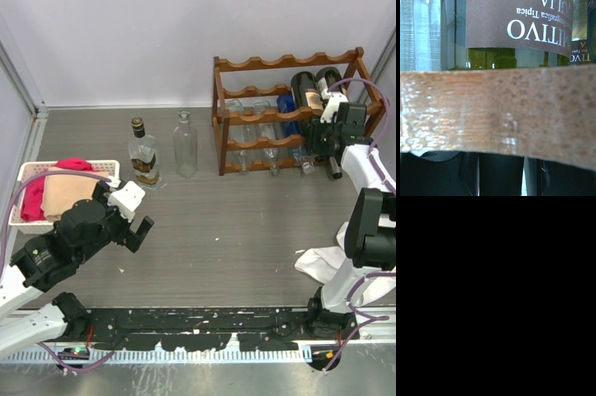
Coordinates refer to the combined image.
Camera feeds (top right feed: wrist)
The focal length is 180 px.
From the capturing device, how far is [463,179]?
69mm

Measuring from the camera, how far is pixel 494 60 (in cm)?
8.3

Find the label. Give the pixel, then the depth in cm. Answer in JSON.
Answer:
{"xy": [518, 24], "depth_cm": 8.2}

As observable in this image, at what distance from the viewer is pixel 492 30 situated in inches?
3.23

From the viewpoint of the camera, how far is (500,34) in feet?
0.268

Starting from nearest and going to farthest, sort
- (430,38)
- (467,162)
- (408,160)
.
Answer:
1. (408,160)
2. (467,162)
3. (430,38)

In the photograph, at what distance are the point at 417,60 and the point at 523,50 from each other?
0.243 meters

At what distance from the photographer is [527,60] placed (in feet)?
0.273

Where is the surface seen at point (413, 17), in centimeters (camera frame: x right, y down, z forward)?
(-13.3, -12.8, 28.6)

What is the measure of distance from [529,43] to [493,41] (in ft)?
0.056

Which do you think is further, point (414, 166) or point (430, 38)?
point (430, 38)

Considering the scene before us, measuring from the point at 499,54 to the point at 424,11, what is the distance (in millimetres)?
261

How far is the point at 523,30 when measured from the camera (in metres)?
0.082

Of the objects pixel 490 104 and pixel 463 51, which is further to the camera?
pixel 463 51

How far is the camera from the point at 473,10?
84mm

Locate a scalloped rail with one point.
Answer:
(539,110)

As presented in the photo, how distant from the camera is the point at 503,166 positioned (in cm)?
10.2

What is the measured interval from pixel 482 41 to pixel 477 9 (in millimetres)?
16

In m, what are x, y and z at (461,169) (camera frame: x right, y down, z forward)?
(-0.014, 0.027, 0.067)
